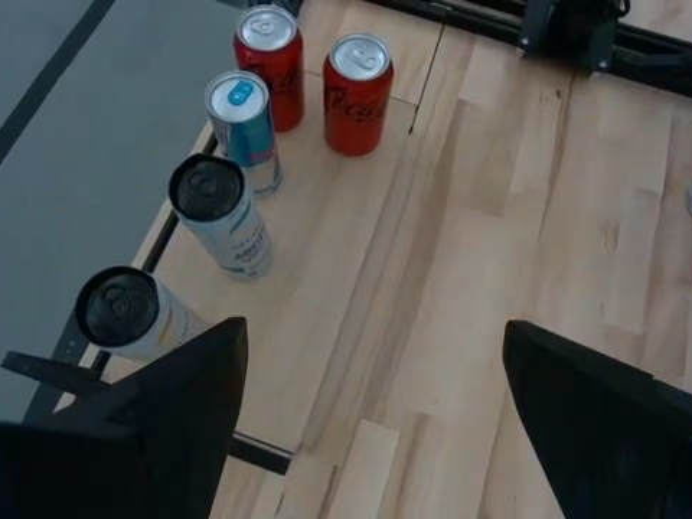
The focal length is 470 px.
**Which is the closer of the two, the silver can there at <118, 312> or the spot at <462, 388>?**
silver can there at <118, 312>

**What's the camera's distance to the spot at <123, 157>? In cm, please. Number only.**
148.3

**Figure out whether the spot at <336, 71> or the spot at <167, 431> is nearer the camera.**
spot at <167, 431>

